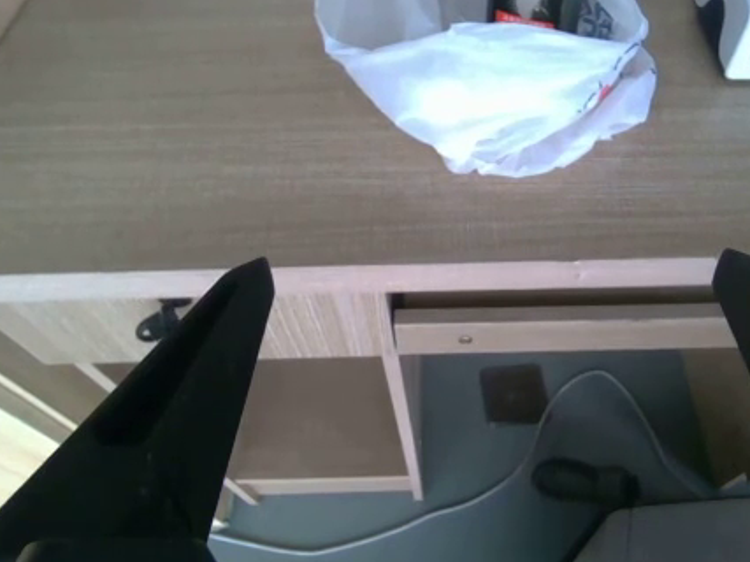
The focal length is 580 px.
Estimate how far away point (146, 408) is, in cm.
8.7
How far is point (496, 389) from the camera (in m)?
1.014
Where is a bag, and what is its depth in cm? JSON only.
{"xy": [510, 93], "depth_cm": 33.5}
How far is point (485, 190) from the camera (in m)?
0.369
